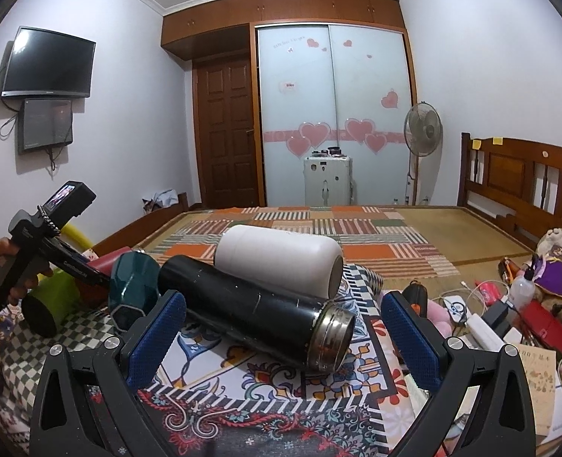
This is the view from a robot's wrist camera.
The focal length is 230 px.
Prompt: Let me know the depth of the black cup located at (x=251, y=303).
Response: 0.18 m.

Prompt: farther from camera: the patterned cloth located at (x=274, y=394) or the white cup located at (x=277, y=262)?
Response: The white cup.

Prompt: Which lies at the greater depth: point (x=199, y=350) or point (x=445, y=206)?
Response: Point (x=445, y=206).

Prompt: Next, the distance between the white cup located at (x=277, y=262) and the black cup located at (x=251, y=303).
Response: 0.06 m.

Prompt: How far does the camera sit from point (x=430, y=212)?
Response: 1.20 m.

